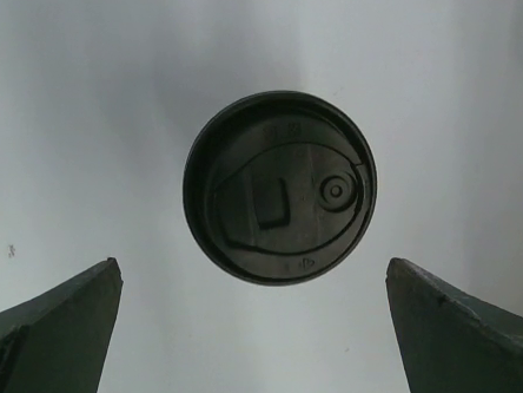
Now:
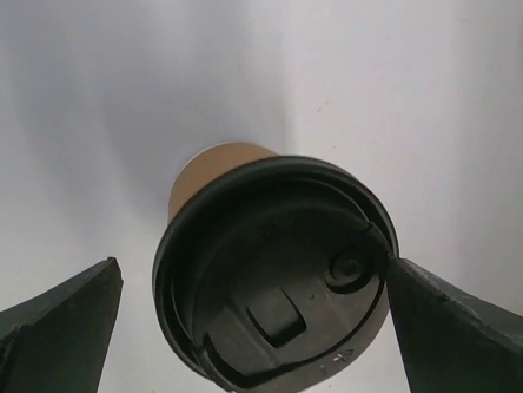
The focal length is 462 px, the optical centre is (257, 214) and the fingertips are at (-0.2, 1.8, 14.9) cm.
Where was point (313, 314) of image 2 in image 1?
[298, 213]
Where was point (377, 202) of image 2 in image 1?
[367, 147]
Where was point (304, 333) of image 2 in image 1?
[285, 227]
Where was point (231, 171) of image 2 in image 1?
[244, 102]
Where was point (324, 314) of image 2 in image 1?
[305, 217]
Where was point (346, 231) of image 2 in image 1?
[337, 162]
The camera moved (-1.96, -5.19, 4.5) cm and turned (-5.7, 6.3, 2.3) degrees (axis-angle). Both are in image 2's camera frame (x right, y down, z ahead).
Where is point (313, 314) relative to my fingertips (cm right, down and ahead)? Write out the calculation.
In image 1: (298, 213)
Lens distortion: small
Without the rotation = (298, 213) rotated by (5.7, -6.3, -2.3) degrees = (246, 166)
Parallax in y = 166 - 314 = -148 px
Pixels from centre = 166 - 214 = -48 px
Depth = (focal length * move down - pixels from centre * move ahead) / parallax = (462 * (-5.19) - (-48) * 4.5) / (-148) = (-2397.78 - (-216)) / (-148) = -2181.78 / (-148) = 14.7 cm
Right of the camera = (x - centre x) * depth / focal length = (313 - 257) * 14.7 / 462 = 1.8 cm
Down from the camera = (y - centre y) * depth / focal length = (314 - 214) * 14.7 / 462 = 3.2 cm
Offset = (right, down, depth) - fingertips = (1.8, 3.2, 14.7) - (-0.2, 1.8, 14.9) = (2.0, 1.4, -0.2) cm
Between the fingers? yes
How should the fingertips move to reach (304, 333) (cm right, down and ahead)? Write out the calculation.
In image 1: (285, 227)
Lens distortion: small
Without the rotation = (285, 227) rotated by (5.7, -6.3, -2.3) degrees = (234, 181)
Parallax in y = 181 - 333 = -152 px
Pixels from centre = 181 - 214 = -33 px
Depth = (focal length * move down - pixels from centre * move ahead) / parallax = (462 * (-5.19) - (-33) * 4.5) / (-152) = (-2397.78 - (-148.5)) / (-152) = -2249.28 / (-152) = 14.8 cm
Right of the camera = (x - centre x) * depth / focal length = (304 - 257) * 14.8 / 462 = 1.5 cm
Down from the camera = (y - centre y) * depth / focal length = (333 - 214) * 14.8 / 462 = 3.8 cm
Offset = (right, down, depth) - fingertips = (1.5, 3.8, 14.8) - (-0.2, 1.8, 14.9) = (1.7, 2.0, -0.1) cm
Between the fingers? maybe
